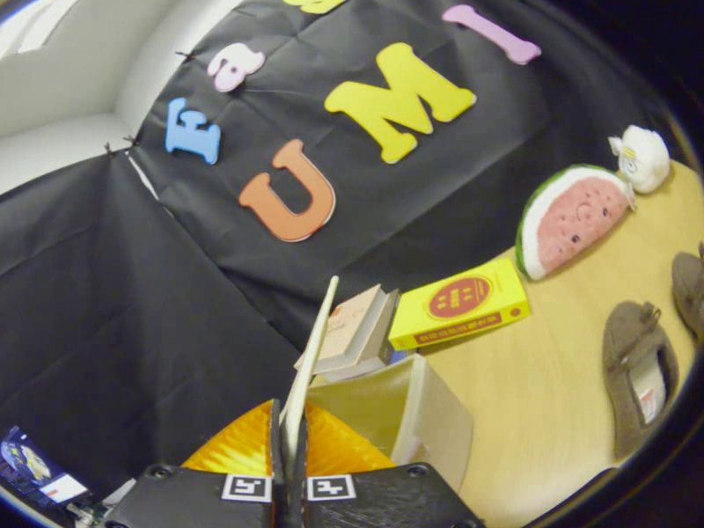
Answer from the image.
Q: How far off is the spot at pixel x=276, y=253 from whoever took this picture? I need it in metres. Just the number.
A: 0.978
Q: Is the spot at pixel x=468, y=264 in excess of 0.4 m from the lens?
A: Yep
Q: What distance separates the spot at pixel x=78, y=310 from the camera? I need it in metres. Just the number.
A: 0.589
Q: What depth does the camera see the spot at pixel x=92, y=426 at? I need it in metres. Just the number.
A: 0.451
